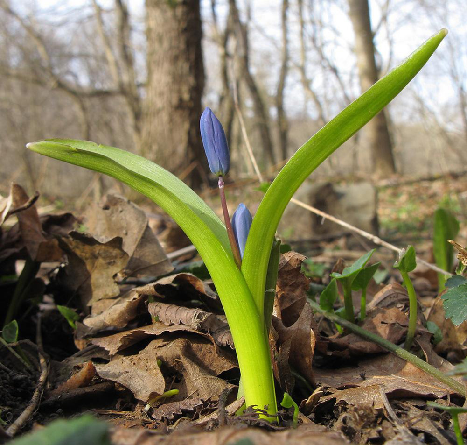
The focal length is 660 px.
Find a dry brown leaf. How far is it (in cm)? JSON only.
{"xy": [386, 377], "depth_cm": 16.2}
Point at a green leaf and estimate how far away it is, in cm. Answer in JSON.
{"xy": [318, 156], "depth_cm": 13.9}
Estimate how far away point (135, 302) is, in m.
0.184
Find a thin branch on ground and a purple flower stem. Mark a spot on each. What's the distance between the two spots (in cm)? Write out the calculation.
Thin branch on ground: pixel (36, 391), depth ≈ 16.1 cm
Purple flower stem: pixel (228, 225), depth ≈ 14.7 cm
Gap in the image plane ≈ 6.2 cm
Depth gap = 16.1 - 14.7 = 1.4 cm
Straight-line distance = √(gap in the image plane² + depth gap²) = √(6.2² + 1.4²) = 6.4 cm
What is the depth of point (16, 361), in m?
0.180
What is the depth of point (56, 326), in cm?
20.9
